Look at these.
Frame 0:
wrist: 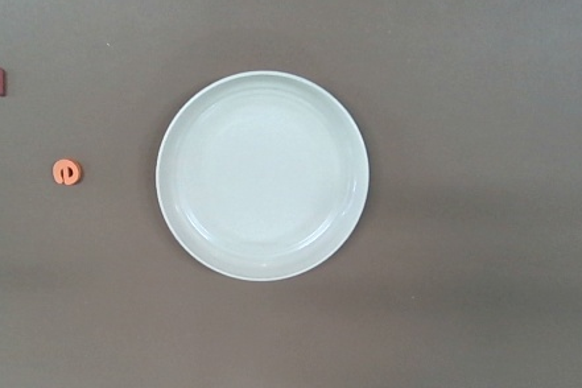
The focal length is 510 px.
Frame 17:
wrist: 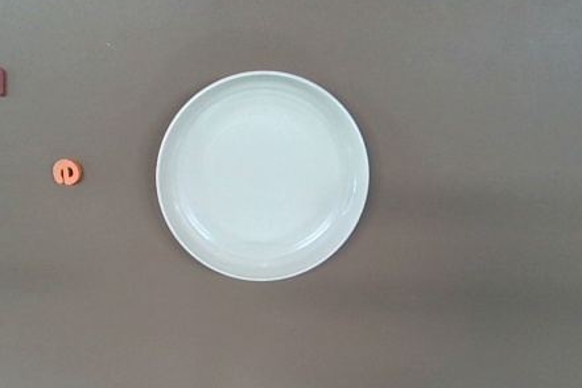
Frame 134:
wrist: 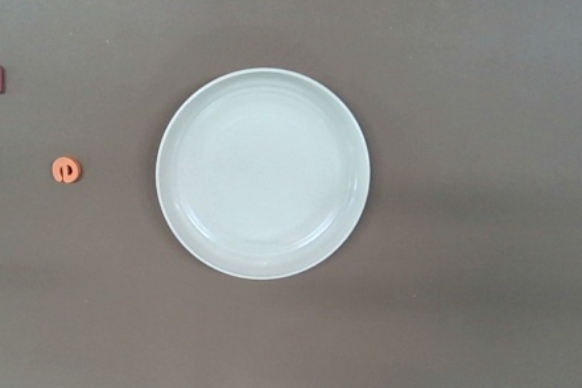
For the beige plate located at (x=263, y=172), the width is 0.199 metres.
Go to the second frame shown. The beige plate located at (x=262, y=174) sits 0.496 metres from the camera.
